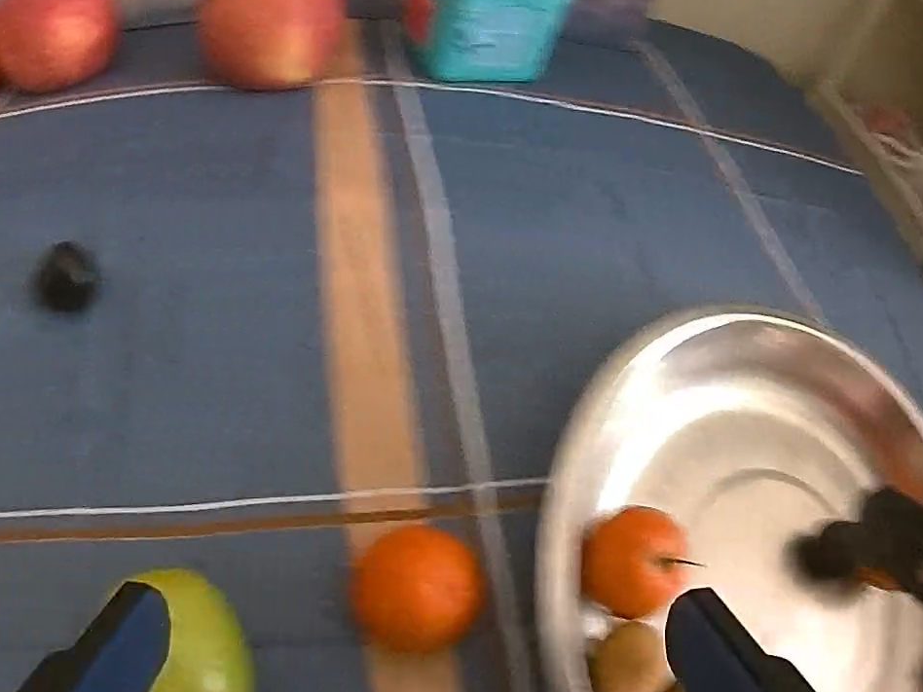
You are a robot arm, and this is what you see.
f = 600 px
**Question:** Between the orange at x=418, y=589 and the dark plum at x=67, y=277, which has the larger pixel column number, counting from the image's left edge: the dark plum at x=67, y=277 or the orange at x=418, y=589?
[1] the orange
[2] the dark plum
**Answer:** [1]

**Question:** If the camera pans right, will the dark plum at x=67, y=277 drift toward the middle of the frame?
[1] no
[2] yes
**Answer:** [1]

